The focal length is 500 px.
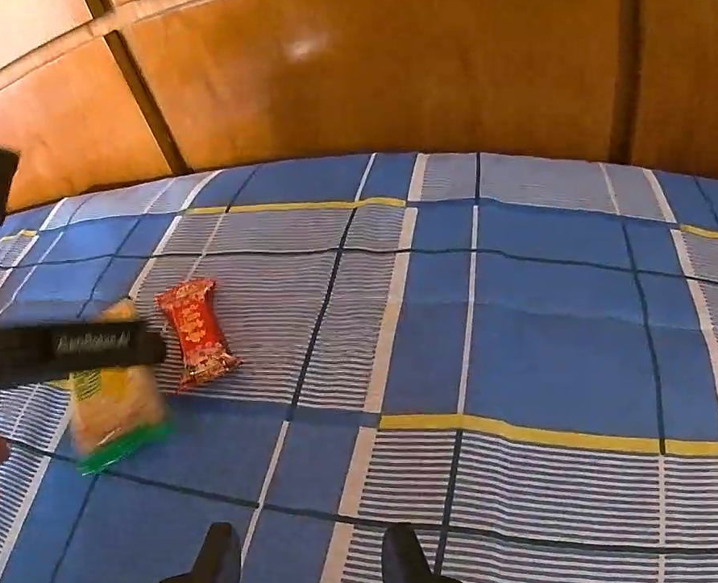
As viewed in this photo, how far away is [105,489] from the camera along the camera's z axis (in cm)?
20.5

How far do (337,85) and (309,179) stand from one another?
81 mm

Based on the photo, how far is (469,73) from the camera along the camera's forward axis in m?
0.34

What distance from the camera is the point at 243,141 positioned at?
1.354 feet

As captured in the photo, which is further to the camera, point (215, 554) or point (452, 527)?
point (452, 527)

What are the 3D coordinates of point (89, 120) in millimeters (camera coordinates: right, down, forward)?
(-247, -179, 408)

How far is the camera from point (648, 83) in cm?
29.9

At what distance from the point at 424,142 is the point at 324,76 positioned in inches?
3.67

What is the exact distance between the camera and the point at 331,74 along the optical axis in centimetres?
35.6

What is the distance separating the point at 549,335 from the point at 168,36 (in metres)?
0.35

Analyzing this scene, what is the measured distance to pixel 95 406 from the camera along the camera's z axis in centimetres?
22.3

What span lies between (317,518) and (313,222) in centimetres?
19.1

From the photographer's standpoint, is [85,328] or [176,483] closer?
[85,328]

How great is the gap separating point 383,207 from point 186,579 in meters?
0.27

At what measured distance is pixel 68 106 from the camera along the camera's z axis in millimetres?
396

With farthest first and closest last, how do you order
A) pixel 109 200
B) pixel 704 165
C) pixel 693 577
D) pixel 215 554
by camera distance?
pixel 109 200 > pixel 704 165 > pixel 693 577 > pixel 215 554

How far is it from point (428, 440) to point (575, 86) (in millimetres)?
283

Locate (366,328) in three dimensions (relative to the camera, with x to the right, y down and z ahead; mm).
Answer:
(4, 19, 248)

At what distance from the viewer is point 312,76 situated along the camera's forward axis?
0.36 m

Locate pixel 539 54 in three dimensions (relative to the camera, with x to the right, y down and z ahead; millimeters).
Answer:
(130, -176, 311)

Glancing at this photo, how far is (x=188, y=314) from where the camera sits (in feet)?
0.87

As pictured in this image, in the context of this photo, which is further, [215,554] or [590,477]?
[590,477]

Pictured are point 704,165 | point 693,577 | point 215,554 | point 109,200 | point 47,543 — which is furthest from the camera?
point 109,200
